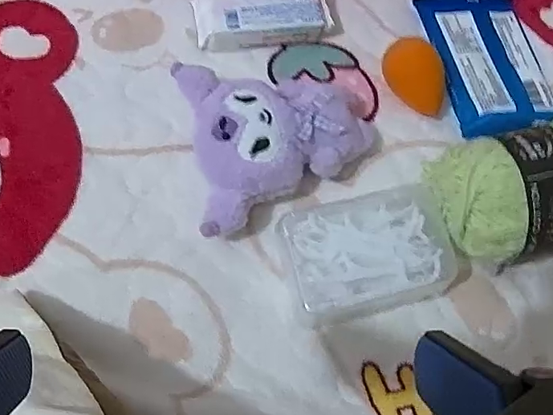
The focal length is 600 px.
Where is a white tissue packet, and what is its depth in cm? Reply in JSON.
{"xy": [264, 14], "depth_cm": 37.8}
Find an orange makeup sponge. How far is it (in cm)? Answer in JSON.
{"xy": [412, 67], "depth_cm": 35.6}
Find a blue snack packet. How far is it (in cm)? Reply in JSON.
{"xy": [487, 62], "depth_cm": 37.4}
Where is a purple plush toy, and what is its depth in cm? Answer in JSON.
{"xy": [274, 142], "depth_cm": 32.5}
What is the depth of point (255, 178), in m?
0.320
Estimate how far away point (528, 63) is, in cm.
37.5
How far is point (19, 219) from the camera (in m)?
0.336
